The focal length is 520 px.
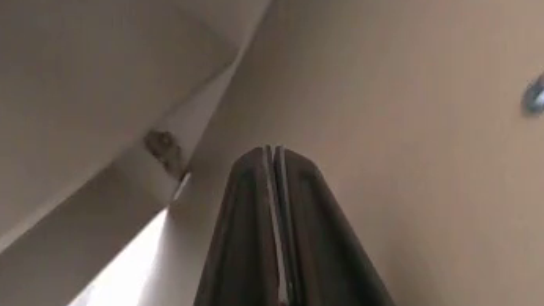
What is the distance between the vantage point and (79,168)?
1.061 ft

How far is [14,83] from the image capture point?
336 mm

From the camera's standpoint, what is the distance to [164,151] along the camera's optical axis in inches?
24.23

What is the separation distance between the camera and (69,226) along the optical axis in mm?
565

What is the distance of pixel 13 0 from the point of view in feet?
1.252

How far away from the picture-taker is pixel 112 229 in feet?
1.949

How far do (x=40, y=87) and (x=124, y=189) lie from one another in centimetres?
30.2

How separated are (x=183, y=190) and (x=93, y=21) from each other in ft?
0.847

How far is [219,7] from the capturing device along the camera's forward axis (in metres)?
0.478

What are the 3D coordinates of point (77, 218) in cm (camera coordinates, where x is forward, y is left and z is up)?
(57.5, 22.4, -7.6)

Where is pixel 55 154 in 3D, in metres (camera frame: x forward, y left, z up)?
(0.319, 0.138, -0.001)

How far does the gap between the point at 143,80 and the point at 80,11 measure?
79 millimetres

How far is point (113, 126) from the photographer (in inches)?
14.13

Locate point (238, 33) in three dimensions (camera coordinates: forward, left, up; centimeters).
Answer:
(48.8, 3.2, 11.1)

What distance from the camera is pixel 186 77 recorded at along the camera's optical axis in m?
0.433
